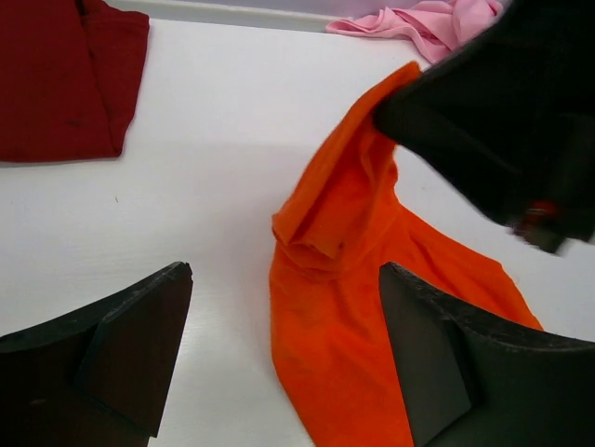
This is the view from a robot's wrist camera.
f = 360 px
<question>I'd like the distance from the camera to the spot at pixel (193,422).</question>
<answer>32.7 cm</answer>
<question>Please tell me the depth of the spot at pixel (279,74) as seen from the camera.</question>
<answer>46.9 cm</answer>
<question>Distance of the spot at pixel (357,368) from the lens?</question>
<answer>36.3 cm</answer>
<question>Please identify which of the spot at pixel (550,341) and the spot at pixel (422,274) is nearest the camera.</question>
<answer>the spot at pixel (550,341)</answer>
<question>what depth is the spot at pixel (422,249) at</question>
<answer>43.0 cm</answer>
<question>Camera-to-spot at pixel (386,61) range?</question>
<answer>51.9 cm</answer>
